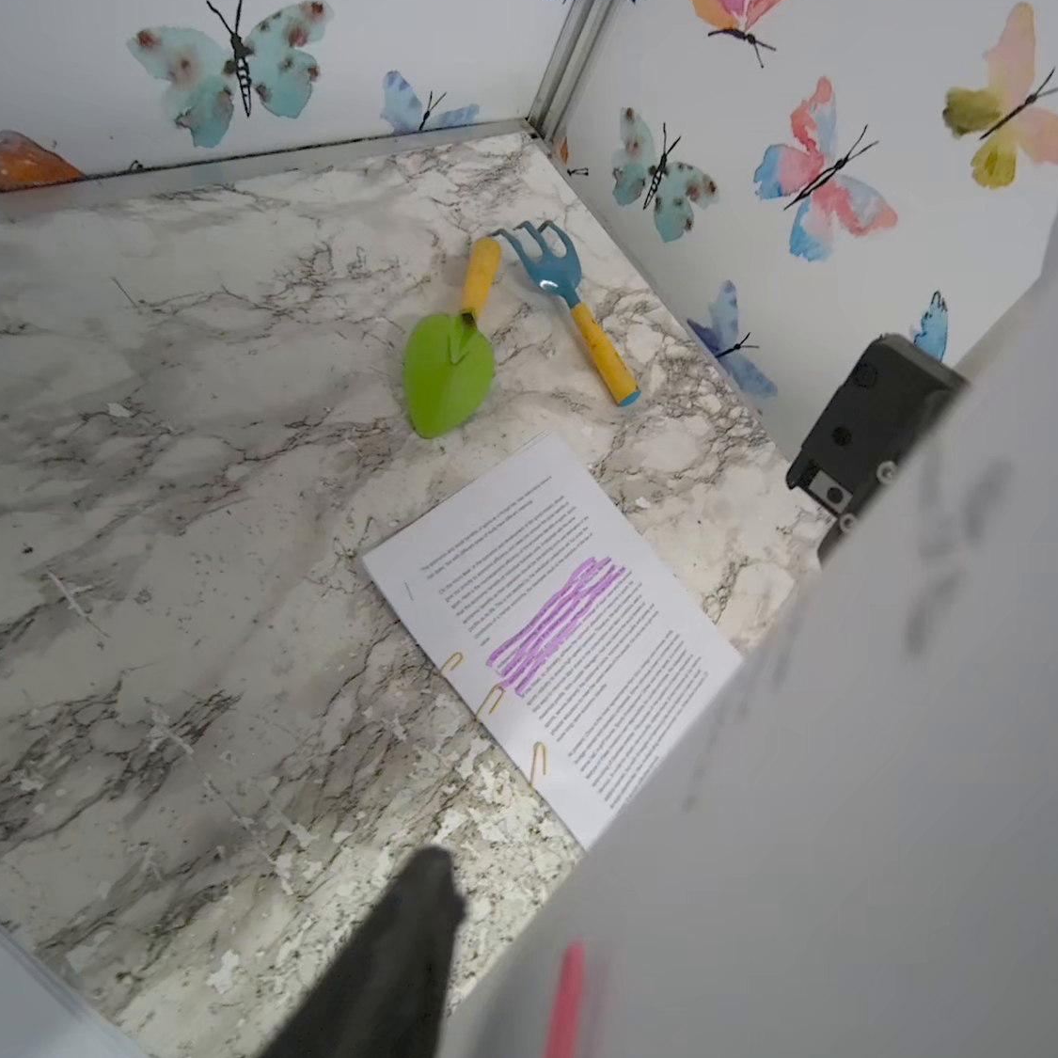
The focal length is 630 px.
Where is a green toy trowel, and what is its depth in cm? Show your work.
Pixel: (450, 366)
Endpoints: (411, 334), (486, 339)
Size in the image = sqrt((486 - 411)**2 + (339 - 334)**2) = 75 px
Physical size ~ 6.0 cm
Depth = focal length * physical size / size in the image = 630 * 6.0 / 75 = 50.4 cm
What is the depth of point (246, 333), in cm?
45.5
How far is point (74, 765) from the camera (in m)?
0.31
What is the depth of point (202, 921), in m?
0.31
